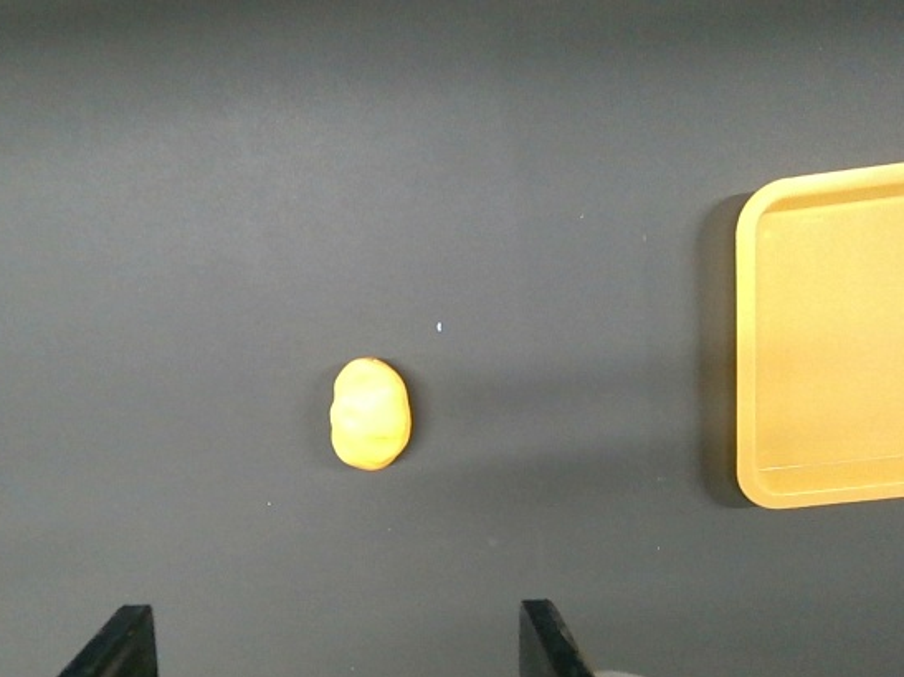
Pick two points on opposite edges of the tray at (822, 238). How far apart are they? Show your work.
Real size: about 26.7 cm
Edges: (820, 174), (820, 504)
Size in pixels = 504 - 174 = 330 px
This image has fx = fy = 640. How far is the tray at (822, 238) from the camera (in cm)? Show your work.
Depth = focal length * real size / size in pixels = 640 * 26.7 / 330 = 51.8 cm
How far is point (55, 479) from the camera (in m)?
0.584
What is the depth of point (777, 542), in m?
0.567
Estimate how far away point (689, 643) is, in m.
0.594
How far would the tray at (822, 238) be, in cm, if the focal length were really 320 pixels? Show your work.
Depth = focal length * real size / size in pixels = 320 * 26.7 / 330 = 25.9 cm
